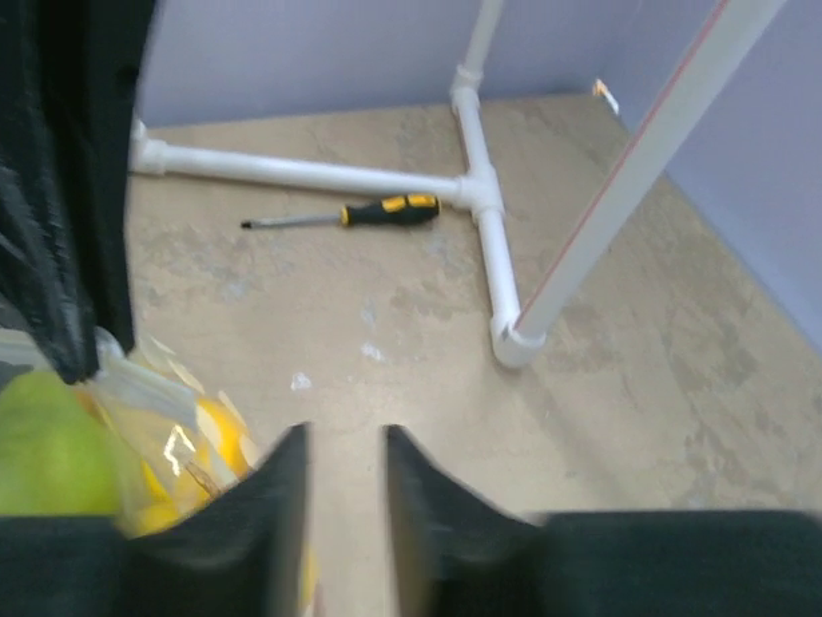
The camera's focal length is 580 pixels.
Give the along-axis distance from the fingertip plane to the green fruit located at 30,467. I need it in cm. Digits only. 4.0
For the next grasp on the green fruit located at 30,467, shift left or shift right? left
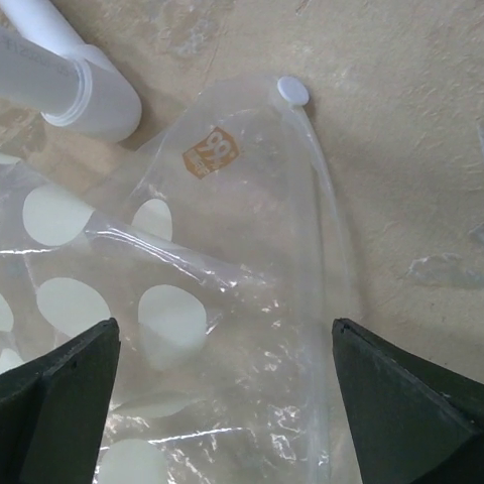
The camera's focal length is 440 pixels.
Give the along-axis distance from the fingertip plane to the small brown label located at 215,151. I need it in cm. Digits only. 5.9
